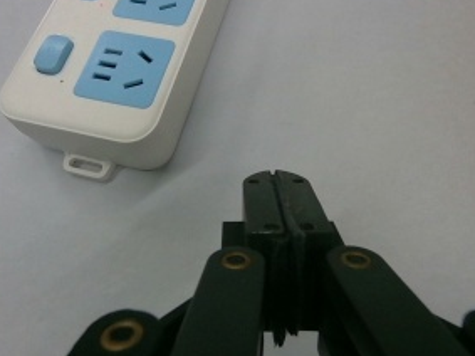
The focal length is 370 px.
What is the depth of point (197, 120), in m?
0.173
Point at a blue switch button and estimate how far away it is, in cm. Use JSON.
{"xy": [56, 46], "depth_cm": 15.3}
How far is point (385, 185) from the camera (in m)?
0.156
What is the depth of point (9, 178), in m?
0.167
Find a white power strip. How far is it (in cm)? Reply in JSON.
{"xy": [96, 96], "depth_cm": 14.5}
